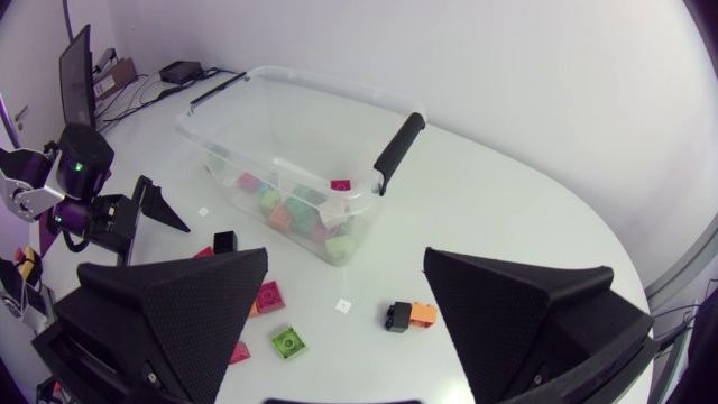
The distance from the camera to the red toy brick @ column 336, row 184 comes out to 16.1 inches.
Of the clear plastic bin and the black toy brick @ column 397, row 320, the black toy brick is less tall.
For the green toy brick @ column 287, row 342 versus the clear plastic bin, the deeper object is the clear plastic bin.
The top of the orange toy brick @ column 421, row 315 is 1.2 inches above the work surface.
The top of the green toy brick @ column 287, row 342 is 0.8 inches above the work surface.
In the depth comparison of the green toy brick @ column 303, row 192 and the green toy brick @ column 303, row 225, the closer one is the green toy brick @ column 303, row 192.
